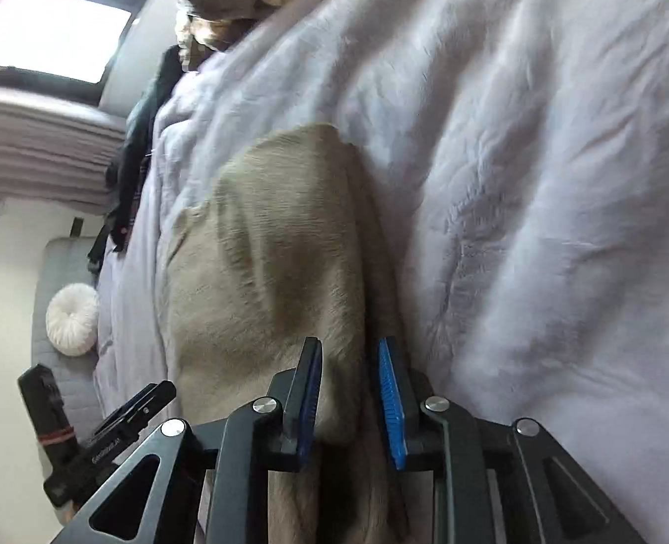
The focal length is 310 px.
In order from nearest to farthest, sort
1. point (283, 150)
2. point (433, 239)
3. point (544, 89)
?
1. point (544, 89)
2. point (433, 239)
3. point (283, 150)

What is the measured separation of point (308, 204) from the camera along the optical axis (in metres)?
0.150

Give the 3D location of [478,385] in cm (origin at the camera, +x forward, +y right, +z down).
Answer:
(11.4, 6.1, 4.9)

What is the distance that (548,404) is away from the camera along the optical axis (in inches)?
3.41

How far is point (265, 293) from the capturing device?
15.5cm

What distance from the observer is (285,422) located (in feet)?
0.245

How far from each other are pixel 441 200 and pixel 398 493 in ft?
0.462

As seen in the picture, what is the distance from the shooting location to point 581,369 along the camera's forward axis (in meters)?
0.079

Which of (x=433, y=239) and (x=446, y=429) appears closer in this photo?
(x=446, y=429)

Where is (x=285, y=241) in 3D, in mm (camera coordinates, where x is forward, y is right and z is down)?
(152, -25, -15)

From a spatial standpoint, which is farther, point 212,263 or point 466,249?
point 212,263

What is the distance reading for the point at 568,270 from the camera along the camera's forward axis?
0.087m

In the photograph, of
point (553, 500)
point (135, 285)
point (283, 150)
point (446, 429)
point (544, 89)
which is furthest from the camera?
point (135, 285)

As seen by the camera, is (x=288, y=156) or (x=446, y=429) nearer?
(x=446, y=429)

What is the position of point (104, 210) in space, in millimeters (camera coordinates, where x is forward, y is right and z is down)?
(1751, -1688, -447)

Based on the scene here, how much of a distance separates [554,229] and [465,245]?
0.136 feet

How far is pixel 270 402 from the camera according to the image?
79 mm

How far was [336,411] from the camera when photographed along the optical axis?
0.371ft

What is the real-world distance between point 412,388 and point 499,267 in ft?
0.209

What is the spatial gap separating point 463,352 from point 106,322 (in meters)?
1.351

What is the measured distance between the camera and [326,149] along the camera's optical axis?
0.158 metres

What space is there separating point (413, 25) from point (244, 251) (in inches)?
6.99
